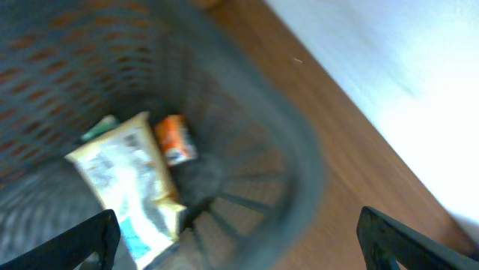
The lateral shift required before the jaws line up with the orange packet @ (178, 150) is 9.2 cm to the left.
The camera sees the orange packet @ (178, 150) at a depth of 36.2 cm.
